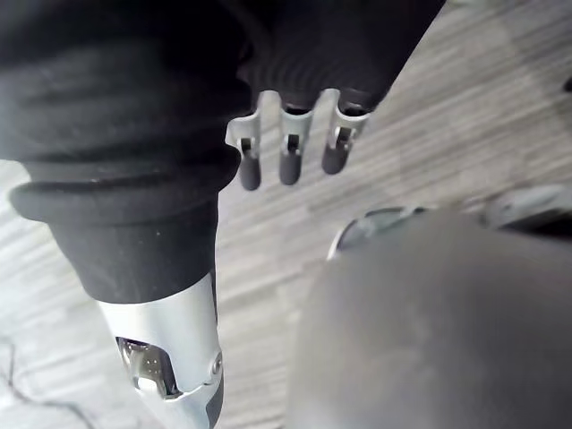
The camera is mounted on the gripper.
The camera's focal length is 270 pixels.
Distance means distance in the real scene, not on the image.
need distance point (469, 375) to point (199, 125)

13.5 cm

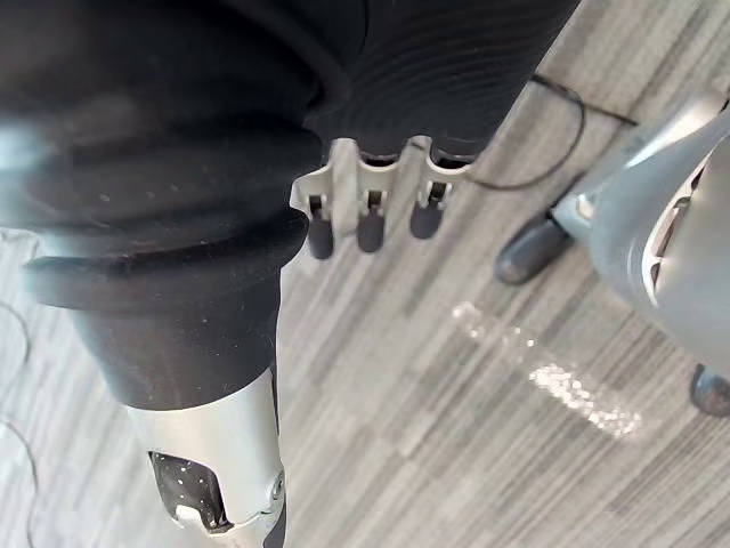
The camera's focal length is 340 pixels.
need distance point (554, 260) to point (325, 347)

42.3 cm

